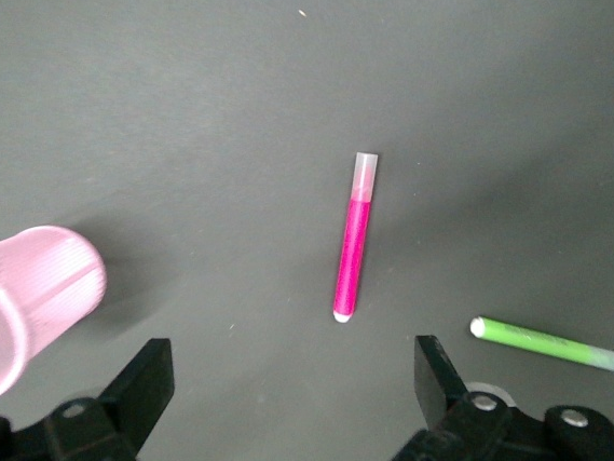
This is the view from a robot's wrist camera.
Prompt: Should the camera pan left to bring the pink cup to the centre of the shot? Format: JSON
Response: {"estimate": "yes"}

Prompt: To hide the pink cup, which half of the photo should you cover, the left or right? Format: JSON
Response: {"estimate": "left"}

